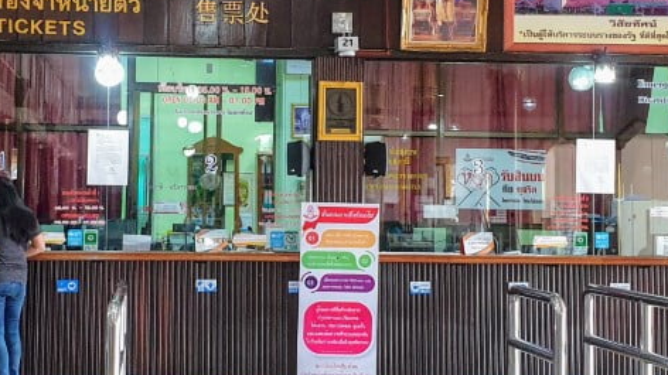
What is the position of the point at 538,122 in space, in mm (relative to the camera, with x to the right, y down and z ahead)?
(1635, -522, 7879)

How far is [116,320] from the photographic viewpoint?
496cm

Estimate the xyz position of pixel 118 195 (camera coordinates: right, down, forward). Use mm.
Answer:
(-1660, 65, 7471)

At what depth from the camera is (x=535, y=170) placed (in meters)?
7.94

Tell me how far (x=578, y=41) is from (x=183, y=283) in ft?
11.7

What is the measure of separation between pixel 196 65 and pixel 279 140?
0.87m

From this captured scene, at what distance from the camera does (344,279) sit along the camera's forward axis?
24.2 ft

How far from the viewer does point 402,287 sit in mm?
7546

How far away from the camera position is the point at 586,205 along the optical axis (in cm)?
786

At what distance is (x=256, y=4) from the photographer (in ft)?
24.3

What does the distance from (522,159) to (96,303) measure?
3536 mm

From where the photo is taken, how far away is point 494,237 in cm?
780

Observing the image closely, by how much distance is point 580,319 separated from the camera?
303 inches

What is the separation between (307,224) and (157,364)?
1.55 m

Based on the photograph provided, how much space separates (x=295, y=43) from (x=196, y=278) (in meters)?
1.94

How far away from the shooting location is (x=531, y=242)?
7.82m

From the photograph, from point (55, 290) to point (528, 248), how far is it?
3.66m

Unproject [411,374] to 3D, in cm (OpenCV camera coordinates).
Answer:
(59, 143, 755)
